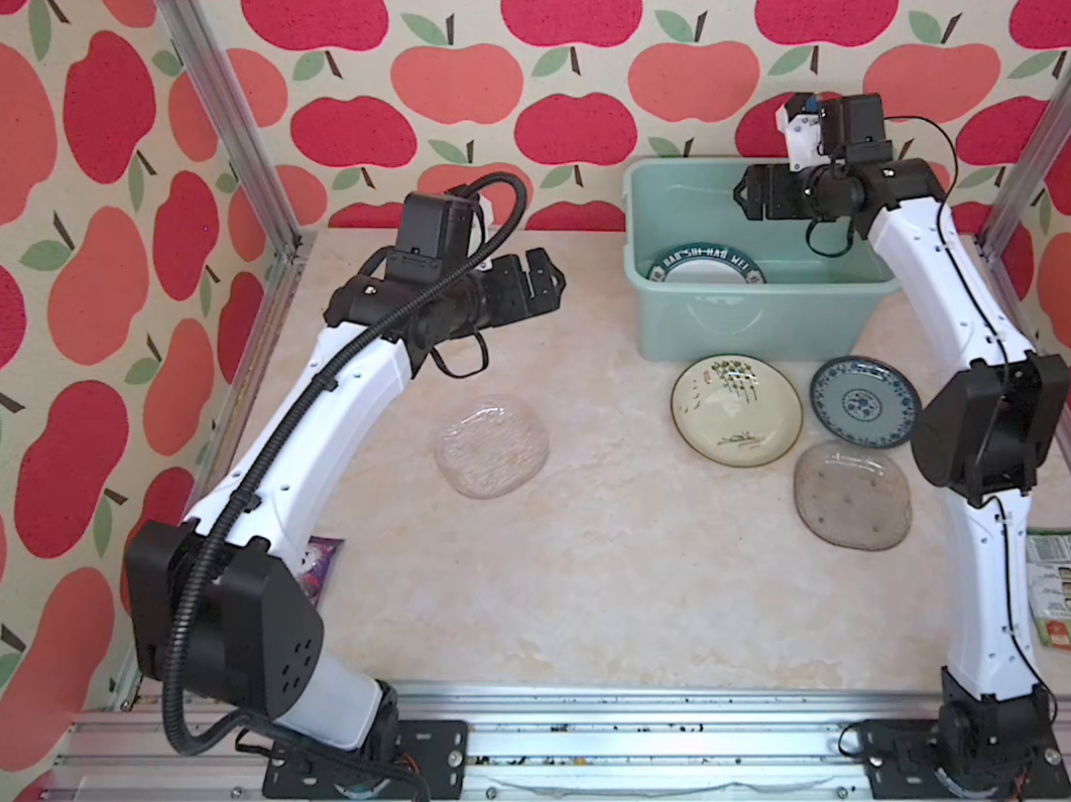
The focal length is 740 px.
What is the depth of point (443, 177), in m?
1.18
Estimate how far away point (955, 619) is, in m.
0.68
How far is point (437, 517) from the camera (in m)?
0.93
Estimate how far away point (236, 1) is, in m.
0.96
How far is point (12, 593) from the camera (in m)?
0.69
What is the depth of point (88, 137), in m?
0.79
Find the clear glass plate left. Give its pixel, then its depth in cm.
(490, 443), 99.4 cm
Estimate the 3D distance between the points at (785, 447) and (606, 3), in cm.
63.0
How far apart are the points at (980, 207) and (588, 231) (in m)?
0.65
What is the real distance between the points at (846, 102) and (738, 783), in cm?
69.7
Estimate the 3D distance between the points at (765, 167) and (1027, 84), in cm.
46.7
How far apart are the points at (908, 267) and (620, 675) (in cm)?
52.8
